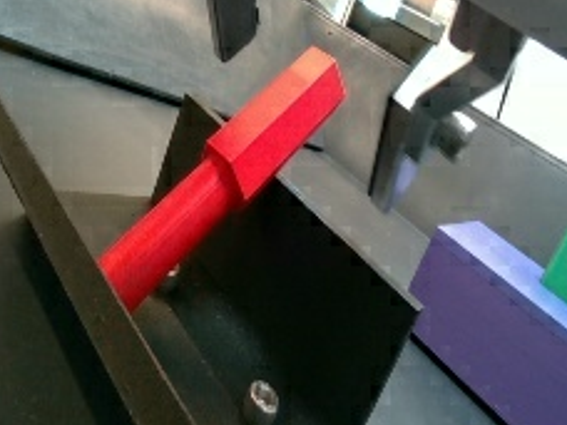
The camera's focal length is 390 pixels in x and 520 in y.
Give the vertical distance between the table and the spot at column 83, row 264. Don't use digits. four centimetres
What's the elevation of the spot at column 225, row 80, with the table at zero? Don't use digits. three centimetres
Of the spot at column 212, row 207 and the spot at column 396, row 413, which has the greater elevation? the spot at column 212, row 207
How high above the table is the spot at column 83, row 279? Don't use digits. four centimetres
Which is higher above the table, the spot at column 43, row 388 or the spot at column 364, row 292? the spot at column 364, row 292
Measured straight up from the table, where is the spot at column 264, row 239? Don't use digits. three centimetres
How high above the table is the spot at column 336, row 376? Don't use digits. two centimetres
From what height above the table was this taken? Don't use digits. eight centimetres
